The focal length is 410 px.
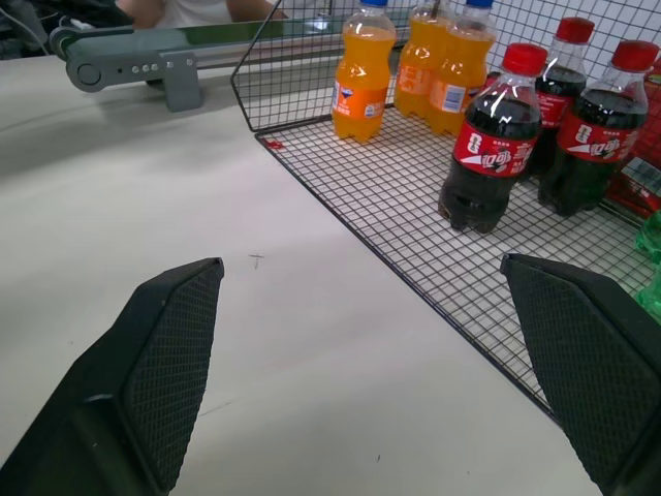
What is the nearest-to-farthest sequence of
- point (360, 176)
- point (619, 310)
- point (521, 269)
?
1. point (619, 310)
2. point (521, 269)
3. point (360, 176)

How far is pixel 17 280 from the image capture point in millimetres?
290

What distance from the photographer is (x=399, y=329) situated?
0.953ft

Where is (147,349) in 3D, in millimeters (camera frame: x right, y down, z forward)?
(-28, 16, 62)

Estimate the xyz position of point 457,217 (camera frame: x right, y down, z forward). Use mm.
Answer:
(117, -28, 371)

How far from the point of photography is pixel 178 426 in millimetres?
71

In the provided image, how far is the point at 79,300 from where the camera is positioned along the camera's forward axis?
28.3 cm

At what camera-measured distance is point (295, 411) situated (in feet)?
0.773

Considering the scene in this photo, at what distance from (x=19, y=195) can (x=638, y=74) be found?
552 millimetres

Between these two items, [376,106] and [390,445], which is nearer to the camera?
[390,445]

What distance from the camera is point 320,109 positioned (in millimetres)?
550

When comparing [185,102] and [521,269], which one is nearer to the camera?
[521,269]

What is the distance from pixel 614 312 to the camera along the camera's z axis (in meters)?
0.068

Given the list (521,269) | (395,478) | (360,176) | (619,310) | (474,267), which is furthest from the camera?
(360,176)

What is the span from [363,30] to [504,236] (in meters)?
0.252

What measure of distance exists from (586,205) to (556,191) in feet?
0.109

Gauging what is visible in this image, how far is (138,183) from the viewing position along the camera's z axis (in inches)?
15.44

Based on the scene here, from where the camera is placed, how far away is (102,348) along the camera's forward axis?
0.062 meters

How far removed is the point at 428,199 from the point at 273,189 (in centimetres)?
15.8

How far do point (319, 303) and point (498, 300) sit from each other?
14.2 centimetres

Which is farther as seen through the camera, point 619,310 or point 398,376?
point 398,376

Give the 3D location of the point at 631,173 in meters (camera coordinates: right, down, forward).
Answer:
(0.323, -0.080, 0.430)

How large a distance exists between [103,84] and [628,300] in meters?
0.520
